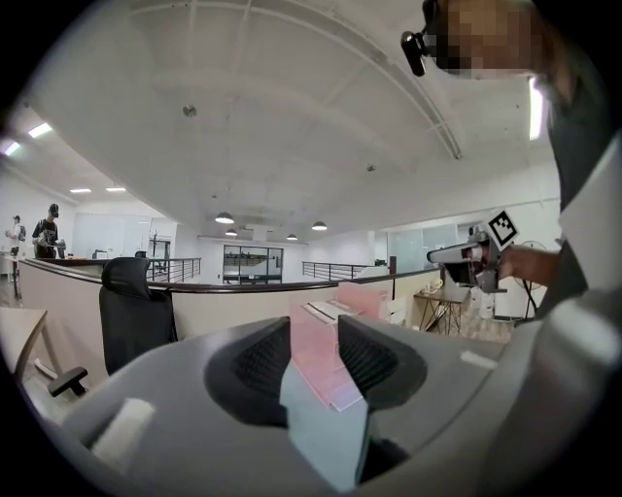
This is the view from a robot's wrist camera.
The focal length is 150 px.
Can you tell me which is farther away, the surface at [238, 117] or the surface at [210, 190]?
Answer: The surface at [210, 190].
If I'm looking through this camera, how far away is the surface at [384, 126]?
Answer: 7.0 ft.
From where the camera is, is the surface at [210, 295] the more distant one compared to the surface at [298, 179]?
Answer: No.
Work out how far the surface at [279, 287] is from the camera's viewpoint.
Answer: 2.9 ft.
